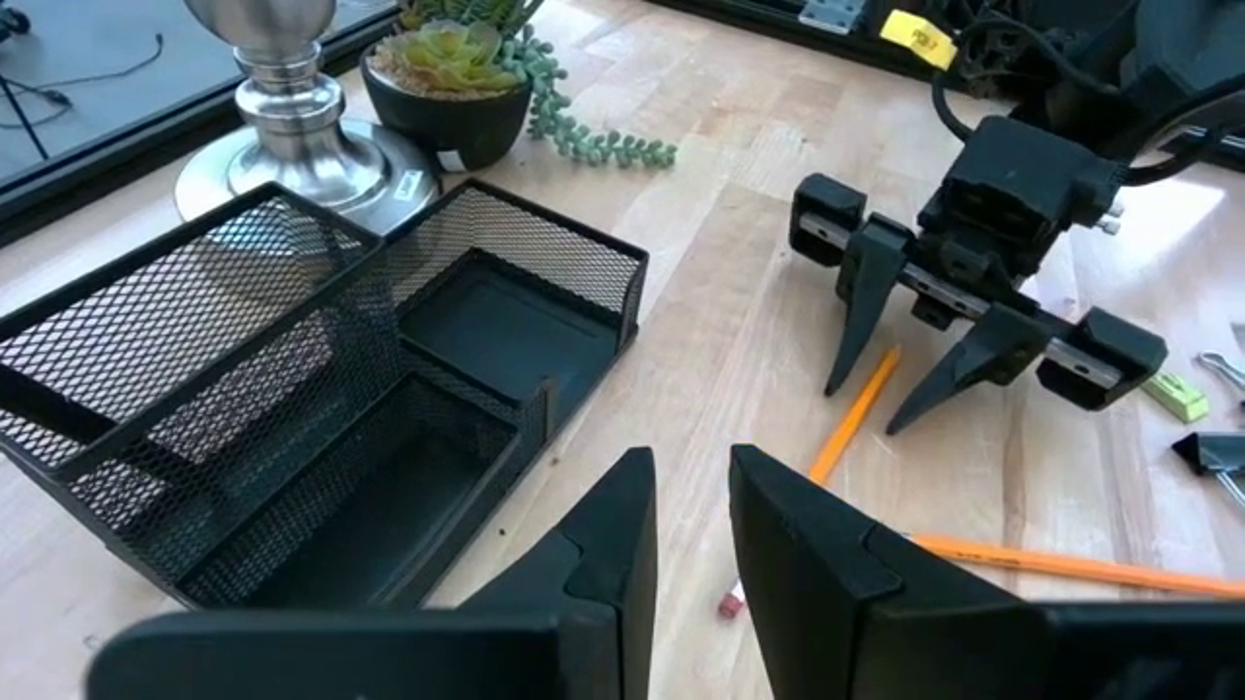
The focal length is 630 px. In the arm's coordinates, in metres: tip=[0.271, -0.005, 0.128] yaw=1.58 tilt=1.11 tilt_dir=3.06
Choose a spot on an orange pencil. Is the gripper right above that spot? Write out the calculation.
Orange pencil: pixel (1074, 566)
Spot straight below the gripper: (589, 691)
Offset right in the picture ~ 0.200 m
Offset up in the picture ~ 0.053 m
Picture right, in the arm's axes = (cos(yaw), sin(yaw)) = (cos(1.58), sin(1.58)) = (-0.009, 1.000)
Picture up, in the arm's axes = (-sin(yaw), cos(yaw)) = (-1.000, -0.009)
Move = offset right * picture right + offset up * picture up = 0.200 * (-0.009, 1.000) + 0.053 * (-1.000, -0.009) = (-0.055, 0.200) m
Target = tip + move = (0.271, -0.005) + (-0.055, 0.200) = (0.216, 0.195) m
Distance to move = sqrt((-0.055)**2 + 0.200**2) = 0.207 m
Lined up (within 0.02 m)? 0.207 >= 0.02, so no
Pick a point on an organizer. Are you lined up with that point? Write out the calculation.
Organizer: pixel (265, 417)
Spot straight below the gripper: (589, 691)
Offset right in the picture ~ -0.112 m
Offset up in the picture ~ 0.061 m
Picture right, in the arm's axes = (cos(yaw), sin(yaw)) = (cos(1.58), sin(1.58)) = (-0.009, 1.000)
Picture up, in the arm's axes = (-sin(yaw), cos(yaw)) = (-1.000, -0.009)
Move = offset right * picture right + offset up * picture up = -0.112 * (-0.009, 1.000) + 0.061 * (-1.000, -0.009) = (-0.060, -0.113) m
Target = tip + move = (0.271, -0.005) + (-0.060, -0.113) = (0.211, -0.118) m
Distance to move = sqrt((-0.060)**2 + (-0.113)**2) = 0.128 m
Lined up (within 0.02 m)? 0.128 >= 0.02, so no
